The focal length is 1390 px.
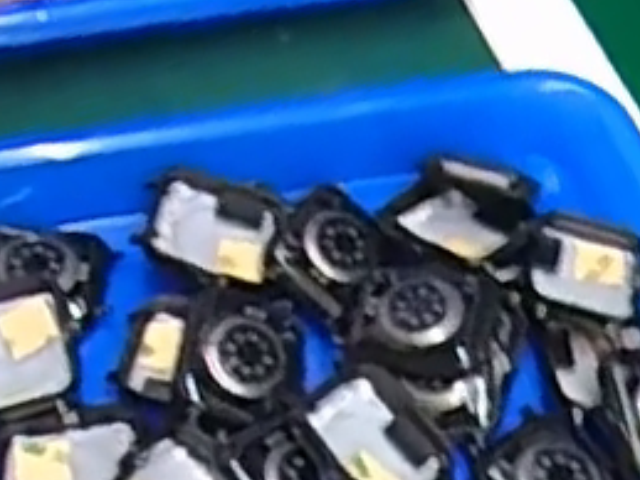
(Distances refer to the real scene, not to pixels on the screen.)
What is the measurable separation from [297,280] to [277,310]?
1.1 centimetres

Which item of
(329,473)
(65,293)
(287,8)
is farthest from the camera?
(287,8)

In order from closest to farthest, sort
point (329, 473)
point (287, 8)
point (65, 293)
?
point (329, 473) < point (65, 293) < point (287, 8)

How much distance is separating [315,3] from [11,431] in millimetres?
199

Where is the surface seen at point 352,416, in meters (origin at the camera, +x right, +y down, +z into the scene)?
(0.009, 0.050, 0.394)

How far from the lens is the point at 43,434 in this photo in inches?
15.66

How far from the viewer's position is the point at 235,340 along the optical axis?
404 mm

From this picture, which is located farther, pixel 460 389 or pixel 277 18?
pixel 277 18

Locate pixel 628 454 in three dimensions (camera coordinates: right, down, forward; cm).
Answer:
(8.9, 6.2, 39.7)

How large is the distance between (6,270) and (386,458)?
13.0 cm

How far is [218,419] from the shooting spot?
39.1 cm

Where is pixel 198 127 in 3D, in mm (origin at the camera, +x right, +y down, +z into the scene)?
(-39, -36, 447)

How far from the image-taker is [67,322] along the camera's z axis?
1.362 ft

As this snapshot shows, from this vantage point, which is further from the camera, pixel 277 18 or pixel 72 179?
pixel 277 18

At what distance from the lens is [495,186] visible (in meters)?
0.43

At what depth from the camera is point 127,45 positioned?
1.655 ft

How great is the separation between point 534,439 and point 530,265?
0.196ft

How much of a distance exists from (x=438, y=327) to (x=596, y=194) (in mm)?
109

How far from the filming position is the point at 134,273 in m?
0.43

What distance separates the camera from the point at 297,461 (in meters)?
0.38

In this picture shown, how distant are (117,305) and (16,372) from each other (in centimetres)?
3.9

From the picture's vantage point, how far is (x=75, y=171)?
44.5 cm
